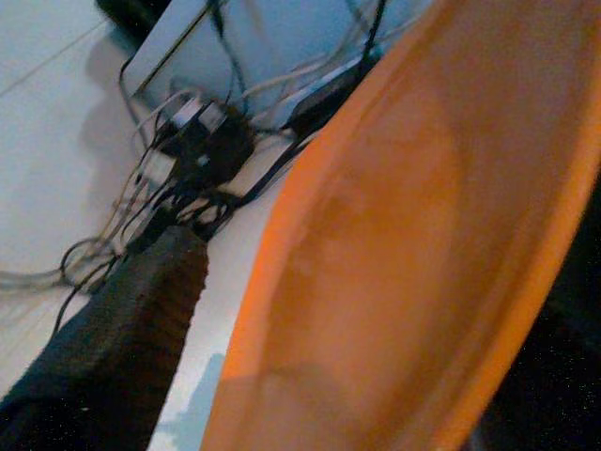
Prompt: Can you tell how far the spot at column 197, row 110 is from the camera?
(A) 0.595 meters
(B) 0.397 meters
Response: A

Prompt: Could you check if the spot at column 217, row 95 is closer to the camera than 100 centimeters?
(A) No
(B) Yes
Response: B

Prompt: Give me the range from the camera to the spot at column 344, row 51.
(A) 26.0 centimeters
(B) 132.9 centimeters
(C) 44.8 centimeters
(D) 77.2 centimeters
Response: C

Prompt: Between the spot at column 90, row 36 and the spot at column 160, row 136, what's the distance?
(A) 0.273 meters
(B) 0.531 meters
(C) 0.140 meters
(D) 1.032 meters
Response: A

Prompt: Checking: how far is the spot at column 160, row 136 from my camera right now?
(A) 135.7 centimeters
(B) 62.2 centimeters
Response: B

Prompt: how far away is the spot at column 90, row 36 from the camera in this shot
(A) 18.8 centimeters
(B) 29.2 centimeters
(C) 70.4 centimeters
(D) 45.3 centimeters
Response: C

